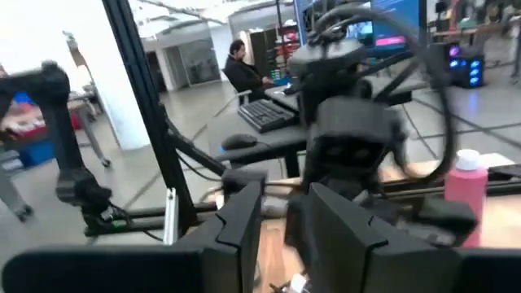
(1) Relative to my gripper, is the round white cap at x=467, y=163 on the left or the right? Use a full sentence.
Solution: From the hand's current position, the round white cap at x=467, y=163 is to the right.
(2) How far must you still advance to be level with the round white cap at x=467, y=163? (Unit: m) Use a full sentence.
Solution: The forward offset of the round white cap at x=467, y=163 from the gripper's fingertips along the gripper's axis is 0.250 m.
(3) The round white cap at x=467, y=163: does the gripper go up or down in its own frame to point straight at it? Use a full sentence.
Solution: In the end effector's frame, the vertical direction toward the round white cap at x=467, y=163 is down.
